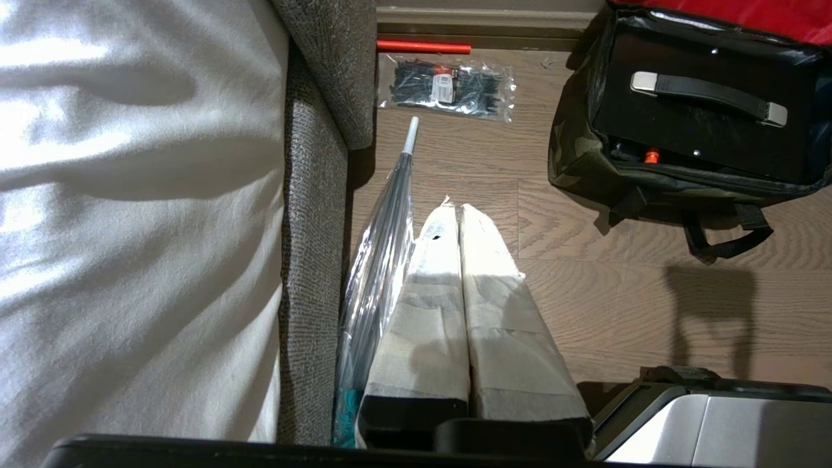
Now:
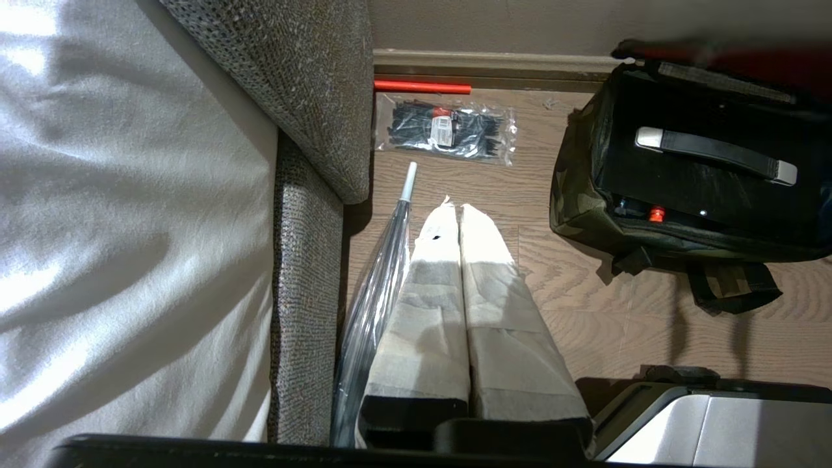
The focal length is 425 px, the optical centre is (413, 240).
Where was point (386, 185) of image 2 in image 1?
[388, 141]
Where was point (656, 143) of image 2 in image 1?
[651, 86]
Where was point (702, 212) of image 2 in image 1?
[695, 152]
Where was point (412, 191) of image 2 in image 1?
[414, 145]
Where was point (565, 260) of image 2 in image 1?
[564, 211]
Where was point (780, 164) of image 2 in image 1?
[770, 105]
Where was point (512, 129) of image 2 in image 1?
[511, 86]
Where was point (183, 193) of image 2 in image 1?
[207, 49]
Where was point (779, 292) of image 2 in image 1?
[769, 230]
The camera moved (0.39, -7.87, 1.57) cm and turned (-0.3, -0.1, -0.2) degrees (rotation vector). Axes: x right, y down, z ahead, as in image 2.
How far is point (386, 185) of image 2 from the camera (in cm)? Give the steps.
In image 1: (388, 141)
Lens distortion: small
With the camera's turn undone = (388, 141) rotated by (0.3, 0.1, 0.2) degrees = (389, 139)
Parallax in y = 139 - 185 = -46 px
Pixels from centre = 139 - 240 = -101 px
Depth = (focal length * move down - pixels from centre * move ahead) / parallax = (425 * (-7.87) - (-101) * 1.57) / (-46) = (-3344.75 - (-158.57)) / (-46) = -3186.18 / (-46) = 69.3 cm
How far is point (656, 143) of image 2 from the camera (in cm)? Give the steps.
In image 1: (651, 86)
Lens distortion: small
With the camera's turn undone = (651, 86) rotated by (0.3, 0.1, 0.2) degrees = (653, 84)
Parallax in y = 84 - 143 = -59 px
Pixels from centre = 84 - 240 = -156 px
Depth = (focal length * move down - pixels from centre * move ahead) / parallax = (425 * (-7.87) - (-156) * 1.57) / (-59) = (-3344.75 - (-244.92)) / (-59) = -3099.83 / (-59) = 52.5 cm
